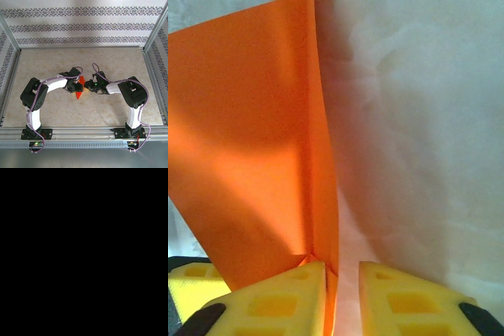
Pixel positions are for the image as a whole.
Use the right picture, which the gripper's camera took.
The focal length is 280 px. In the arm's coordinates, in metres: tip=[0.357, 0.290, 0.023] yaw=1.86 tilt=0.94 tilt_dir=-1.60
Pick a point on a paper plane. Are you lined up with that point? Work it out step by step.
Paper plane: pixel (244, 140)
Going straight down, the gripper lands at: (368, 264)
Gap right in the picture ≈ -0.042 m
Gap up in the picture ≈ 0.044 m
Picture right, in the arm's axes = (cos(yaw), sin(yaw)) = (cos(1.86), sin(1.86)) = (-0.285, 0.958)
Picture up, in the arm's axes = (-sin(yaw), cos(yaw)) = (-0.958, -0.285)
Move = gap right · picture right + gap up · picture up = -0.042 · (-0.285, 0.958) + 0.044 · (-0.958, -0.285) = (-0.030, -0.053) m
Goal = tip + move = (0.357, 0.290) + (-0.030, -0.053) = (0.327, 0.237) m
Length of the move = √((-0.030)² + (-0.053)²) = 0.061 m
Lined up (within 0.02 m)? 0.061 ≥ 0.02, so no
